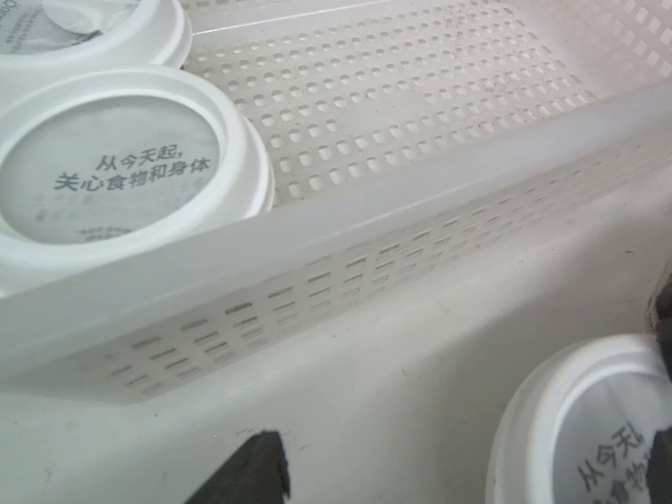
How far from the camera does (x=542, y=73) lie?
275 mm

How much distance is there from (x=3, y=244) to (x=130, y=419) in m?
0.083

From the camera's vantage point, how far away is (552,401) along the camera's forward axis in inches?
4.16

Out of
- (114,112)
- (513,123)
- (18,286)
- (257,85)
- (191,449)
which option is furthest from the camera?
(257,85)

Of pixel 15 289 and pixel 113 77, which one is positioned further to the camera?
pixel 113 77

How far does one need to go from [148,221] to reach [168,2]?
9.1cm

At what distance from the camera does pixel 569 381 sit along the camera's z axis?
0.107m

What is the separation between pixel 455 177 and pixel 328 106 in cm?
17.6

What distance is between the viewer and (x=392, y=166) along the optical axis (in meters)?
0.240

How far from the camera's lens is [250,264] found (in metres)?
0.097

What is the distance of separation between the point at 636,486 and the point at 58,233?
0.465 feet

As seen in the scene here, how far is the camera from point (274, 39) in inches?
11.73

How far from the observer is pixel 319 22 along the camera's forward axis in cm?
30.1

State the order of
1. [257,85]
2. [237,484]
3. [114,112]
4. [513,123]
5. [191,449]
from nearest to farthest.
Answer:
[237,484] → [114,112] → [191,449] → [513,123] → [257,85]

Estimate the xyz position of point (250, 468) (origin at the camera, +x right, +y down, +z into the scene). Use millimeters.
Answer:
(-13, 33, 95)

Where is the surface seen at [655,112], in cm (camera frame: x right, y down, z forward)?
(8.5, -3.4, 11.1)

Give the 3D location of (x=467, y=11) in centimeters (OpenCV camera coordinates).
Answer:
(8.9, -15.7, 31.3)

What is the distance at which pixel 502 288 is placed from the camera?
0.656 ft

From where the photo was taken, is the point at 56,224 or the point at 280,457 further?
the point at 56,224

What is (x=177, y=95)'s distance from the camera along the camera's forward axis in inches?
6.20

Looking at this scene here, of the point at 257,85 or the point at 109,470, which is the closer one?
the point at 109,470

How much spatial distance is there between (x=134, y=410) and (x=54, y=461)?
0.073ft

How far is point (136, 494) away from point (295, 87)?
0.184 metres
